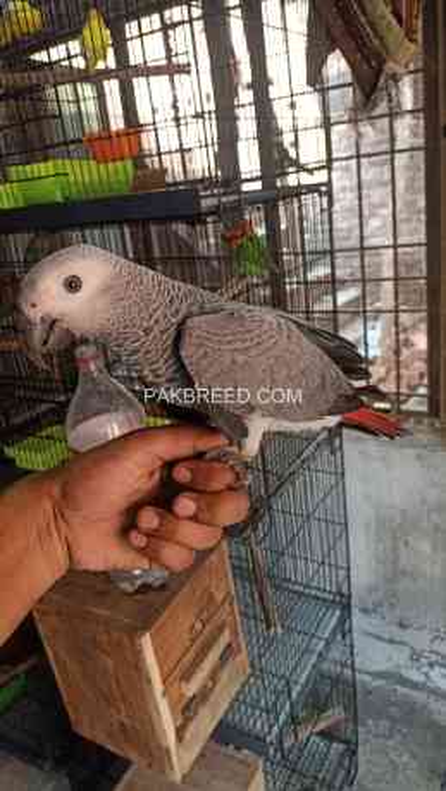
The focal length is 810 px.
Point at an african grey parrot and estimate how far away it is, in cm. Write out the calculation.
Location: (197, 344)
Opposite edges: (24, 279), (396, 427)
Span in pixels = √((396 - 24)² + (427 - 279)²) = 400 px
Real span ≈ 30.0 cm
Distance from the camera = focal length · real span / span in pixels = 810 · 30.0 / 400 = 60.8 cm
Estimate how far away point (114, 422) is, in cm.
69.6
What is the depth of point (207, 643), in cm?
59.9
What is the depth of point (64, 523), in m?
0.565
